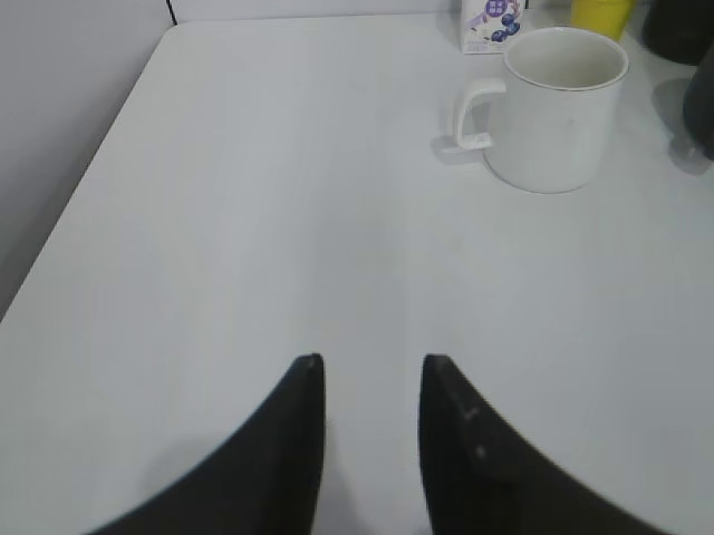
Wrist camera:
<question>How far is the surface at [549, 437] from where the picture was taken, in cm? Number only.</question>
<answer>28.1</answer>
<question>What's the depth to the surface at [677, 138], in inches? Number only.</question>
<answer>17.2</answer>
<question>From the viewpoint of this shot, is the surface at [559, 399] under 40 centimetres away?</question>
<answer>Yes</answer>
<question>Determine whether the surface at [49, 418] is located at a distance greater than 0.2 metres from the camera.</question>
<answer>Yes</answer>
